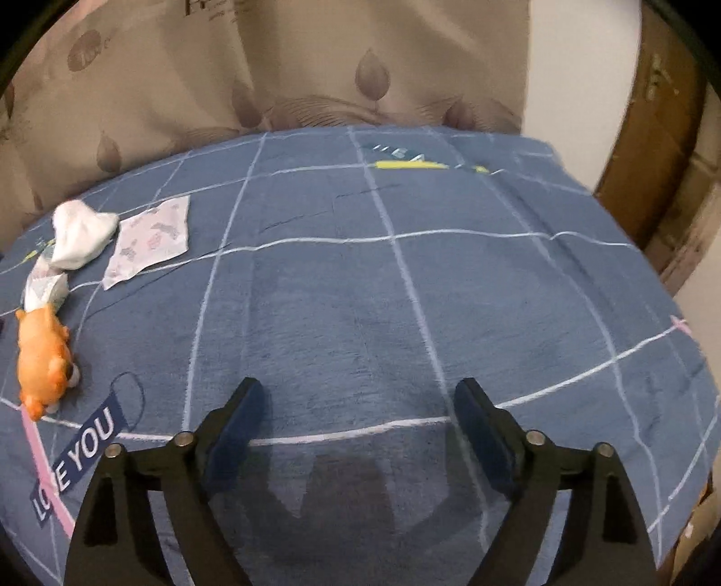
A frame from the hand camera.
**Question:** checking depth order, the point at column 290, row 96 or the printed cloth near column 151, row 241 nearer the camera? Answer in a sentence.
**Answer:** Measured from the camera, the closer of the point at column 290, row 96 and the printed cloth near column 151, row 241 is the printed cloth near column 151, row 241.

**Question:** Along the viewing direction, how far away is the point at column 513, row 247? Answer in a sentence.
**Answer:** Along the camera's viewing axis, the point at column 513, row 247 is 18.7 centimetres out.

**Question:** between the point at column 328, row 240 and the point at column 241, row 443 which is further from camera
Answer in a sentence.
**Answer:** Comparing how far the point at column 328, row 240 and the point at column 241, row 443 are from the camera, the farther is the point at column 328, row 240.

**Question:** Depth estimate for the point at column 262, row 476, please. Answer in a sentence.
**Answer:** The depth of the point at column 262, row 476 is 9.0 centimetres.

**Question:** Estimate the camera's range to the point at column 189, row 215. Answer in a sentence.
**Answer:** From the viewpoint of this photo, the point at column 189, row 215 is 21.0 centimetres away.

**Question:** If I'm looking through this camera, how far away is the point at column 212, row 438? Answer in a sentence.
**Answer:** The scene depth at the point at column 212, row 438 is 6.8 centimetres.

